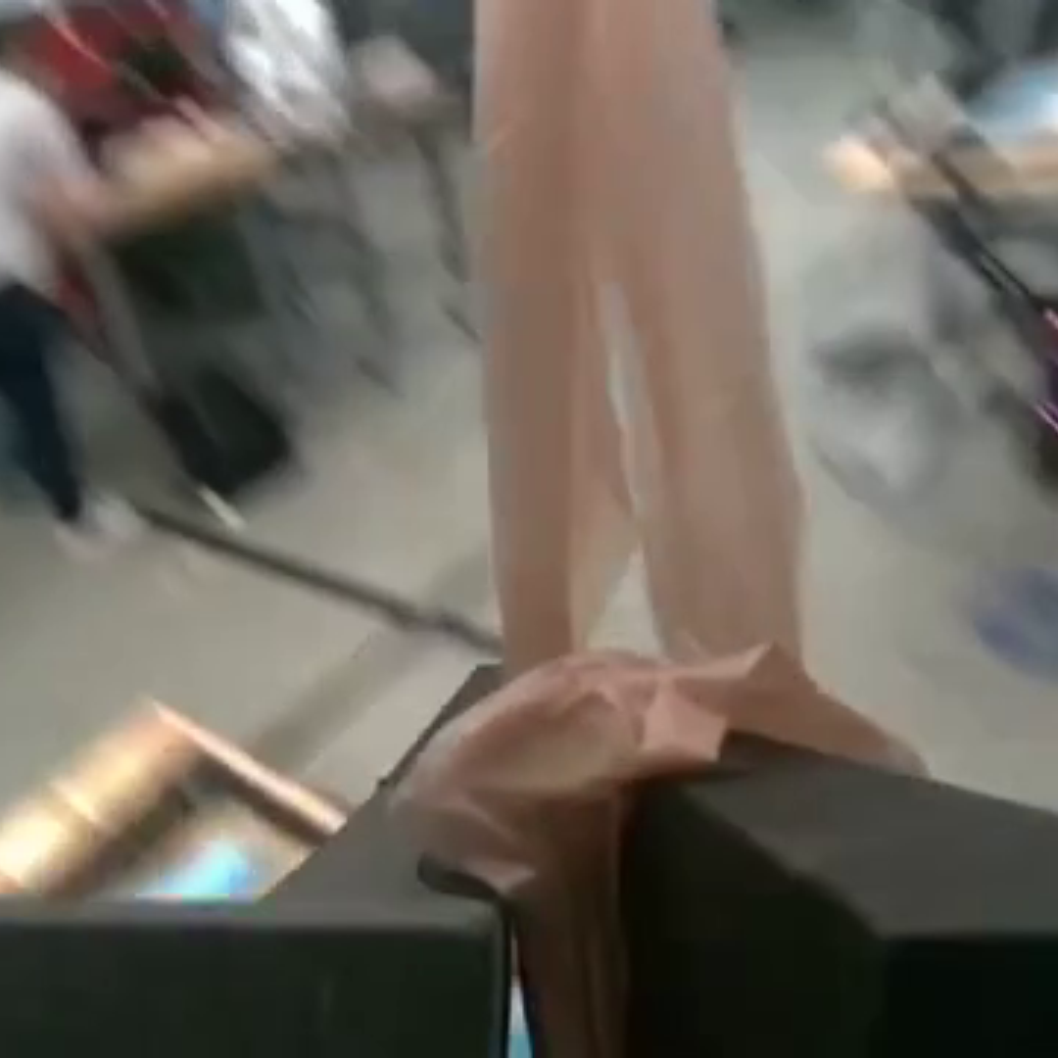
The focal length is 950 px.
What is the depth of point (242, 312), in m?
3.964
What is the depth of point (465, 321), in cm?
436.3
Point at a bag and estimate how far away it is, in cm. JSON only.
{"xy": [224, 430], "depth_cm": 333.4}
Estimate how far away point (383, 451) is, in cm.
348.1
